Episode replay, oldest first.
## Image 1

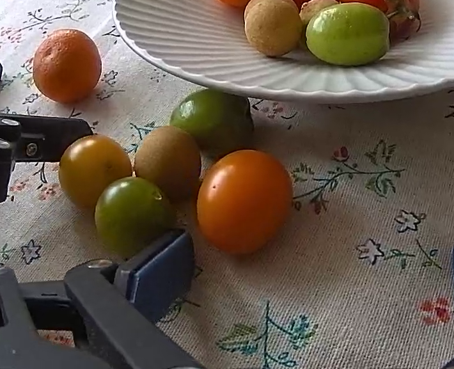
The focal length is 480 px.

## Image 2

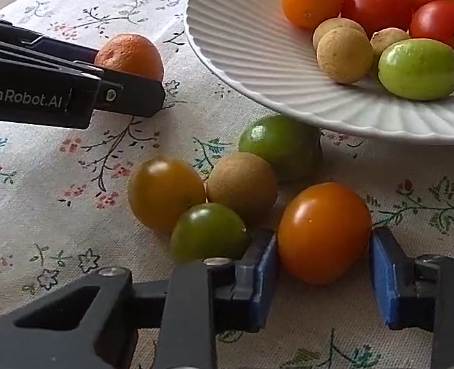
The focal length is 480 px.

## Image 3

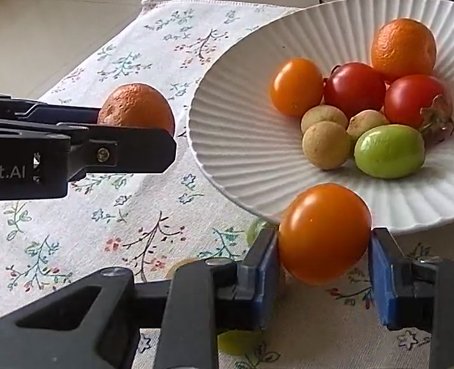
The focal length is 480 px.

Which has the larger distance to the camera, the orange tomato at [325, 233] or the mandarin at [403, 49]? mandarin
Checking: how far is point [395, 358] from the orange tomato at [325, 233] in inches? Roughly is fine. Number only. 4
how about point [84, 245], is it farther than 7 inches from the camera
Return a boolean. true
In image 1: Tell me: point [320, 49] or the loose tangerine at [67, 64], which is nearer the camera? point [320, 49]
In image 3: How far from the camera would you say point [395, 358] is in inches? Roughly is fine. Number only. 7
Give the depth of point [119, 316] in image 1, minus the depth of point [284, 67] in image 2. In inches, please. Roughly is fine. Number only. -5
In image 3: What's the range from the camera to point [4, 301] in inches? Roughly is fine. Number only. 10
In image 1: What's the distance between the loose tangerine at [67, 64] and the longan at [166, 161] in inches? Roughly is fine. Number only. 3
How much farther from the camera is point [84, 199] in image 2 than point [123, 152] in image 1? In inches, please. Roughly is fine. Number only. 1
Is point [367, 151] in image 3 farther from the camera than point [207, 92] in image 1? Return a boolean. true
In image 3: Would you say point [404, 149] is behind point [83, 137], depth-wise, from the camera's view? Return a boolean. true
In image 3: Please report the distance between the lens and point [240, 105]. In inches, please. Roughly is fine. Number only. 11
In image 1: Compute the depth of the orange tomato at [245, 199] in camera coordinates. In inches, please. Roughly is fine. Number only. 6
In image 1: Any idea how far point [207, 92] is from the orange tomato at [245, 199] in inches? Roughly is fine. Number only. 2
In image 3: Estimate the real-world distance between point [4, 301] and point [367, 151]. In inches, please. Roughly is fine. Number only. 9
